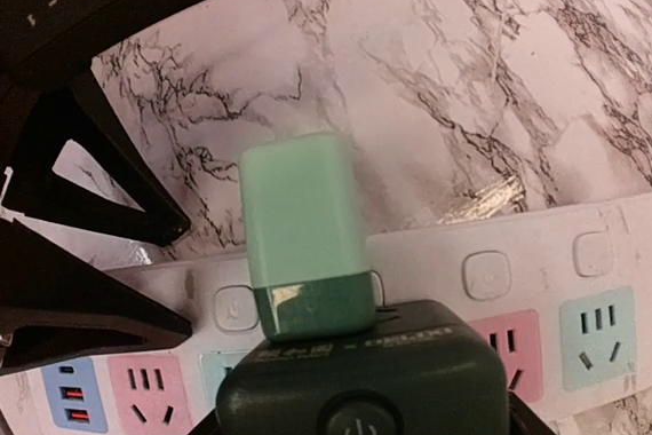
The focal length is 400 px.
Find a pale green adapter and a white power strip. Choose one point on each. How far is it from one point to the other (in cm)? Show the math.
Pale green adapter: pixel (305, 242), depth ≈ 8.3 cm
White power strip: pixel (586, 293), depth ≈ 12.2 cm
Gap across the image ≈ 9.4 cm
Depth gap = 12.2 - 8.3 = 3.9 cm
Distance = sqrt(gap across the image^2 + depth gap^2) = sqrt(9.4^2 + 3.9^2) = 10.2 cm
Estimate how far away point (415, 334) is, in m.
0.076
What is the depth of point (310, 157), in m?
0.084
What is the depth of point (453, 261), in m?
0.125
